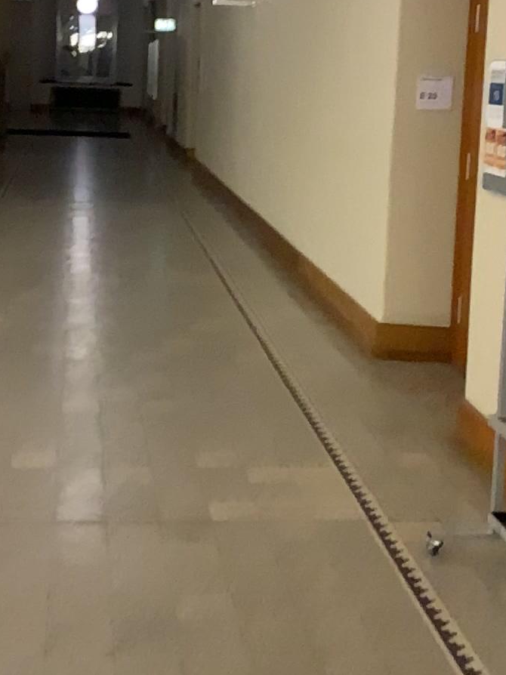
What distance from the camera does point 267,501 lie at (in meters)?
4.87

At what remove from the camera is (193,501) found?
484cm

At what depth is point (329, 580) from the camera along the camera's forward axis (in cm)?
424

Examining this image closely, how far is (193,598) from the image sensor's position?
4069mm

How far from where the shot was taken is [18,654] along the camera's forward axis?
3657 millimetres

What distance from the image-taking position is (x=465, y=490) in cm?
511

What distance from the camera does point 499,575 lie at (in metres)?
4.35
